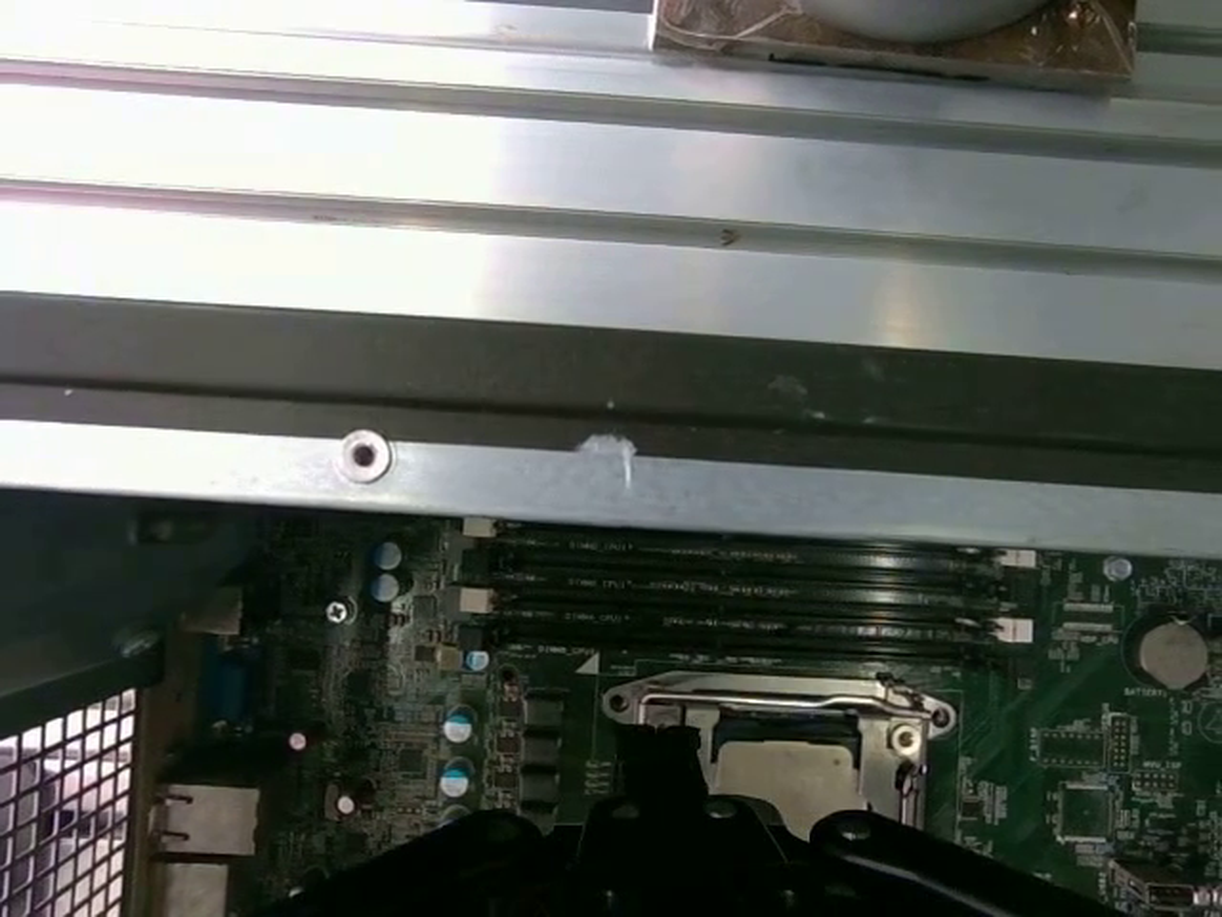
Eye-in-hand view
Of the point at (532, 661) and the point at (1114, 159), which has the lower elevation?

The point at (1114, 159) is lower.

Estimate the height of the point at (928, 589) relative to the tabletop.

Its height is 1 inch.

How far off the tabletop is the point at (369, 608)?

It's 1 inch up.

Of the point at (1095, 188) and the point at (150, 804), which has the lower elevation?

The point at (1095, 188) is lower.

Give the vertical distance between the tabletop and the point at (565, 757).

Its height is 1 inch.

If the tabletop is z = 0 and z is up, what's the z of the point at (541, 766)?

Its height is 1 inch.

